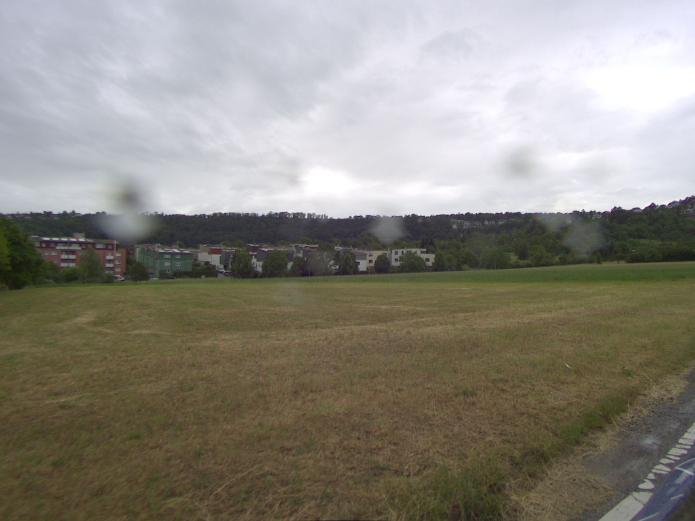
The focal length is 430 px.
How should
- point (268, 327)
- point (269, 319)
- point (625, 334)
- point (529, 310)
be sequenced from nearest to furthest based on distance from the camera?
point (625, 334)
point (268, 327)
point (269, 319)
point (529, 310)

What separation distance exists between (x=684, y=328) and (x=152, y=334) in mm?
11470

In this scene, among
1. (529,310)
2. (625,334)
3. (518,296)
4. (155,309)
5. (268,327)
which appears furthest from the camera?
(518,296)

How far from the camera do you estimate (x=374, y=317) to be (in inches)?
462

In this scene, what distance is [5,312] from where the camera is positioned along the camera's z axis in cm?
1441

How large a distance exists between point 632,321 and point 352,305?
27.2 feet

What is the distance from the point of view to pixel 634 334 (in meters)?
8.81

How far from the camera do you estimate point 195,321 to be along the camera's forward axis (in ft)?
37.0

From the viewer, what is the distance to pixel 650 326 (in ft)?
32.6

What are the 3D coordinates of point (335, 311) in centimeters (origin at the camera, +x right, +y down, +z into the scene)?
(-39, 153, 1359)

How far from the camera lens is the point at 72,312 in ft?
45.9

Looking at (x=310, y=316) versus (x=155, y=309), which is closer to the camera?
(x=310, y=316)

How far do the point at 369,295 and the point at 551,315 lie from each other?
10.5 metres

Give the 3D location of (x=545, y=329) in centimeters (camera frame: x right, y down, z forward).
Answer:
(424, 142, 931)

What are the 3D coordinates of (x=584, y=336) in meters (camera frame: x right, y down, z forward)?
(4.58, 1.41, 8.40)

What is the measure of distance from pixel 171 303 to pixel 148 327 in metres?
7.28

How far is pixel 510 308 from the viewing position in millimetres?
13643

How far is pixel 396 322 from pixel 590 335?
158 inches

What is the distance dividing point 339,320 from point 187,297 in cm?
1312

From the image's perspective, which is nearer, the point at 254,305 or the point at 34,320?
the point at 34,320

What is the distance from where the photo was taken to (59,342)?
8577 mm

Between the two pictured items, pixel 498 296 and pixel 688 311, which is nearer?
pixel 688 311

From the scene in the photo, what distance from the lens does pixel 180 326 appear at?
1061 cm
